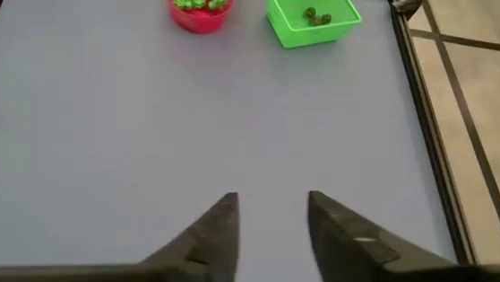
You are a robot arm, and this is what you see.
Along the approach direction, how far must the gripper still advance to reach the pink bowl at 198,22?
426 mm
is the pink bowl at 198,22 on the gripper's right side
no
